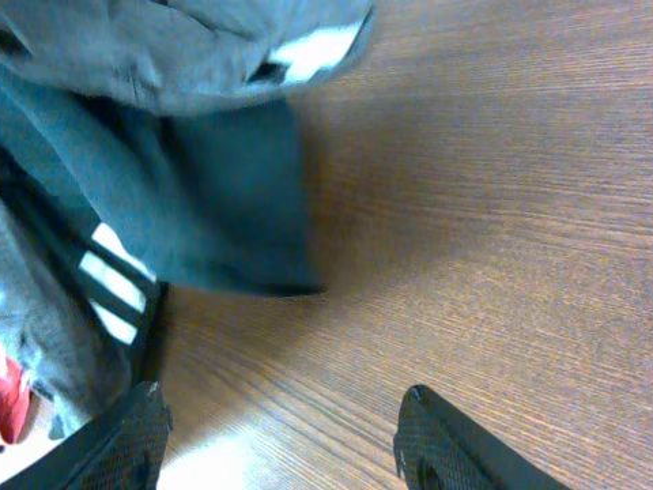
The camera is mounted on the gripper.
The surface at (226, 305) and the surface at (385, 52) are 267 millimetres apart.
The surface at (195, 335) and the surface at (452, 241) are 242 millimetres apart.
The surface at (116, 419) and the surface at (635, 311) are 262 millimetres apart.
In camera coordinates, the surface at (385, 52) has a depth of 397 millimetres.
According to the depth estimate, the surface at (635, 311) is 245 millimetres from the camera.
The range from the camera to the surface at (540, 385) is 254 millimetres.
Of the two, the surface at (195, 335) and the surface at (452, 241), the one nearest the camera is the surface at (452, 241).
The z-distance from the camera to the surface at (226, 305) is 393 millimetres.
